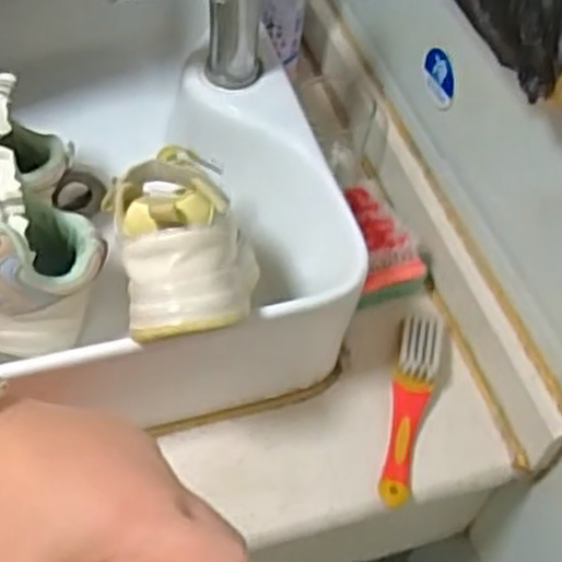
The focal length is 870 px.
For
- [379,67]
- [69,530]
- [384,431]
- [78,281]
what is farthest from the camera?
[379,67]

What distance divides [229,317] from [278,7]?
0.42 meters

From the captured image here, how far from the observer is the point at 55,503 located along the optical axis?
318 millimetres

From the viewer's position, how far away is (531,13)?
51.7 centimetres

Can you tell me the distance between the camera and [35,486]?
320 millimetres

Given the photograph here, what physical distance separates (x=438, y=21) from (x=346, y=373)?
0.982 ft

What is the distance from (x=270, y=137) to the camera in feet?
2.29

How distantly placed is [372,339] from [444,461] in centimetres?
11.8

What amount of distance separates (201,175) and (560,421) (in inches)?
12.17

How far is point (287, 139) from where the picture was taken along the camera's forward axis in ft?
2.28

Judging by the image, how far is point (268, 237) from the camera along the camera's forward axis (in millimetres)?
709

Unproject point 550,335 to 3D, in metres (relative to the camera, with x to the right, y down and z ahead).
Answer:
(0.195, 0.039, 0.650)

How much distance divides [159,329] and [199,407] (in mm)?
140

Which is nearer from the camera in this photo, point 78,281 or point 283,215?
point 78,281

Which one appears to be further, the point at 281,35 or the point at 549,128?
the point at 281,35

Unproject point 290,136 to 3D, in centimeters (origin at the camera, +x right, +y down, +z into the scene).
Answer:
(0.7, -11.5, 69.3)

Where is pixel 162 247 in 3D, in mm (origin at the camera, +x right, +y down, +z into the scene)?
(-70, -20, 515)

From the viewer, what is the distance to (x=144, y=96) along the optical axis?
35.10 inches

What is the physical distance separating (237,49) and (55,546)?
47.4 cm

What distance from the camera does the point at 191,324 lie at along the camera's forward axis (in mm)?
512

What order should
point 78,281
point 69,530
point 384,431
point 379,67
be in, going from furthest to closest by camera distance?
point 379,67, point 384,431, point 78,281, point 69,530

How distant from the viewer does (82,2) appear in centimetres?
84.5

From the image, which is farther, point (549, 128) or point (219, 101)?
point (219, 101)
